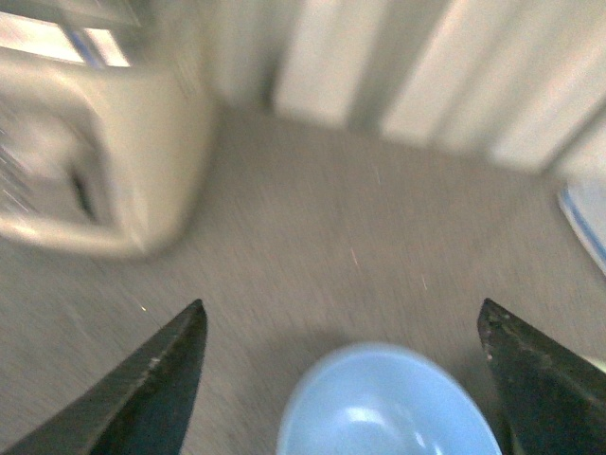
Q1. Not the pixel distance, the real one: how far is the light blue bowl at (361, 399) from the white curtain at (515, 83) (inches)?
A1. 17.4

